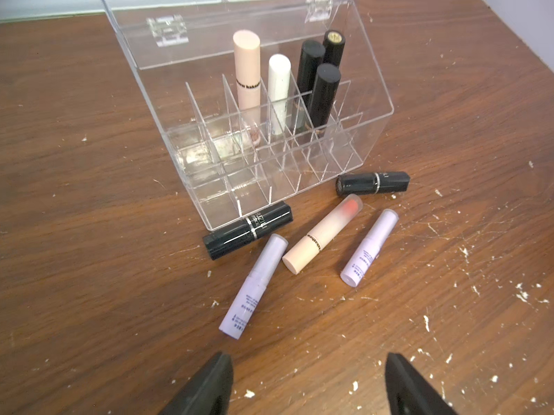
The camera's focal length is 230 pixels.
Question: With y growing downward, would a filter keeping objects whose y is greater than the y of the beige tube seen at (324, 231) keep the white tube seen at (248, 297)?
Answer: yes

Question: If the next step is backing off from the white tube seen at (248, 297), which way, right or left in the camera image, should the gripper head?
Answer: right

